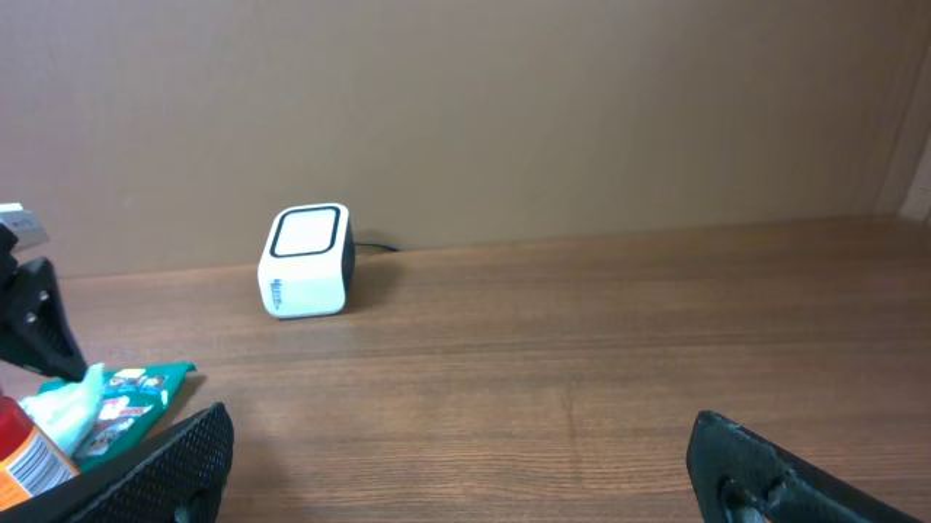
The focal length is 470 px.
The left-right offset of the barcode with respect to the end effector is 189 millimeters to the left.
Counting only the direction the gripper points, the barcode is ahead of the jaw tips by 79 millimeters.
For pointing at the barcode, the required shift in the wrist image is down.
